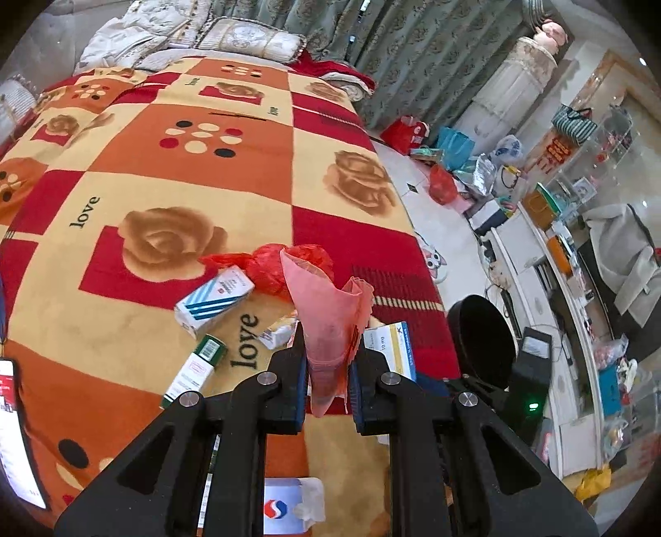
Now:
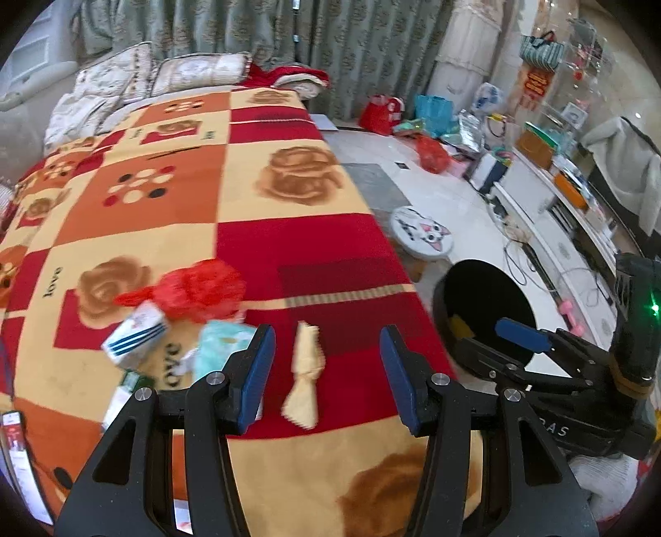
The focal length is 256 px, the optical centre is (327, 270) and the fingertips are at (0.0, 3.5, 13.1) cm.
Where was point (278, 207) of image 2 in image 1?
[347, 208]
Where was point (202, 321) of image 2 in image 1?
[287, 298]
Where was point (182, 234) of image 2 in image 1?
[258, 206]
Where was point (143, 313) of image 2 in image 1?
[231, 279]
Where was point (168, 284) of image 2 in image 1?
[272, 257]
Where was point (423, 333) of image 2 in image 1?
[447, 345]
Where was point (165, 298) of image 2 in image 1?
[266, 270]
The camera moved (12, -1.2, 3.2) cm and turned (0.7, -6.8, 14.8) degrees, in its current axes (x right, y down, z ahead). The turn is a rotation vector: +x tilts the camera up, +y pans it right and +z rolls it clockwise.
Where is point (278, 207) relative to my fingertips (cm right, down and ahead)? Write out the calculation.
Match in image 1: (347, 208)
Lens distortion: small
Without the rotation = (347, 208) rotated by (-0.7, 6.8, -14.8) degrees = (361, 204)
Shift in x = 361 - 278 = 83 px
Pixels from centre = 361 - 327 = 34 px
Depth = (focal length * move right - pixels from centre * move ahead) / shift = (256 * 12 - 34 * 3.2) / 83 = (3072 - 108.8) / 83 = 2963.2 / 83 = 35.7 cm
Right of the camera ≈ -7.0 cm
Down from the camera ≈ -9.1 cm
From the fingertips = (right, down, depth) - fingertips = (-7.0, -9.1, 35.7) - (0.0, 3.5, 13.1) = (-7.0, -12.6, 22.6) cm
If I closed now, would that point be between the fingertips? no
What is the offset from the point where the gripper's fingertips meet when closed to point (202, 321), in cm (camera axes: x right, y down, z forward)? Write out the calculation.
Match in image 1: (287, 298)
Lens distortion: too large to triangulate
Estimated depth ≈ 20.9 cm
Right of the camera ≈ -11.3 cm
Down from the camera ≈ 4.6 cm
From the fingertips = (right, down, depth) - fingertips = (-11.3, 4.6, 20.9) - (0.0, 3.5, 13.1) = (-11.3, 1.1, 7.8) cm
If I closed now, would that point be between the fingertips? no
